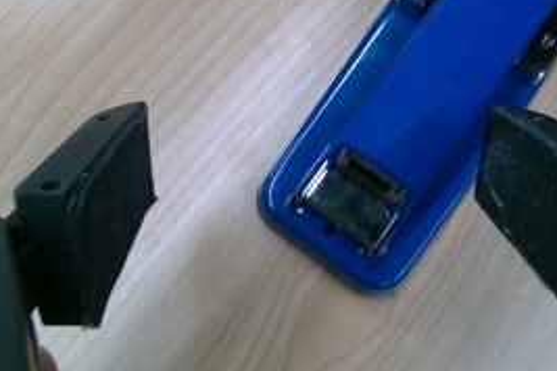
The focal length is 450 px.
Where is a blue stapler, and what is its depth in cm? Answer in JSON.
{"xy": [372, 176], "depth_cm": 11.4}
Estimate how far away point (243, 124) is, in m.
0.151
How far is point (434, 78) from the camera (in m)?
0.113
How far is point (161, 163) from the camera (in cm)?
14.6
